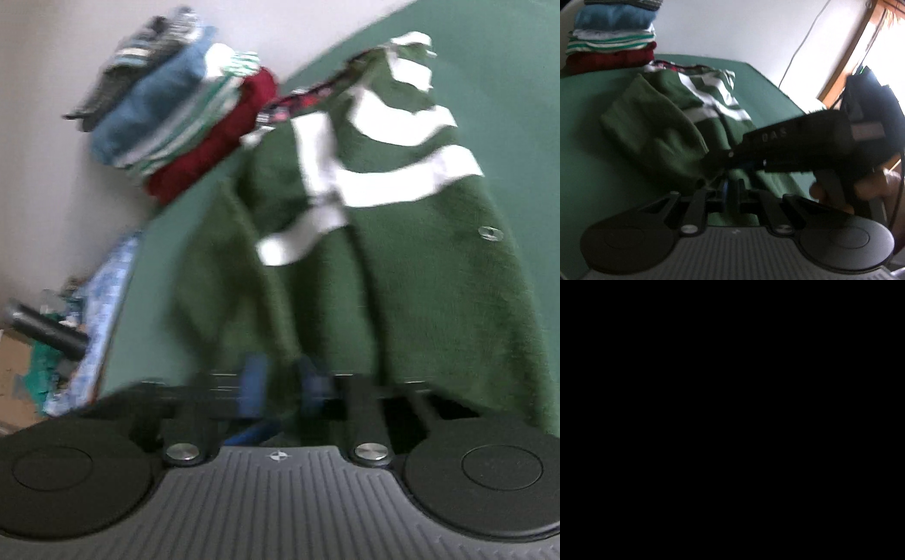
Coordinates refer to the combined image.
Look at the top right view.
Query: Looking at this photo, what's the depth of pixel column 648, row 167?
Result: The camera is 17.2 centimeters from pixel column 648, row 167.
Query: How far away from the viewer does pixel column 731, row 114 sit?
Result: Around 28.9 centimeters.
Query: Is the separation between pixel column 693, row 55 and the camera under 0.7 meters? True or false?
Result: True.
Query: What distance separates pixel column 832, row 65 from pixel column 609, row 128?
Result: About 144.2 centimeters apart.
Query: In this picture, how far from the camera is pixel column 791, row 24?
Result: The depth is 62.7 centimeters.
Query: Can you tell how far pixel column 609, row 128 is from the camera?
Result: Around 16.7 centimeters.
